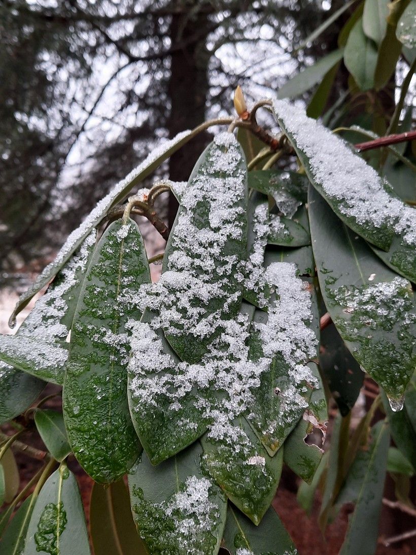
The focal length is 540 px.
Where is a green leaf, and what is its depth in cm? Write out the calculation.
Location: (105, 355)
Endpoints: (94, 477), (118, 222)
Size in pixels = √((118 - 94)² + (477 - 222)²) = 256 px
True size ≈ 13.0 cm
Distance = focal length · true size / size in pixels = 540 · 13.0 / 256 = 27.4 cm
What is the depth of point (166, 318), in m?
0.279
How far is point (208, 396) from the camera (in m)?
0.280
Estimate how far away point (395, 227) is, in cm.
29.4
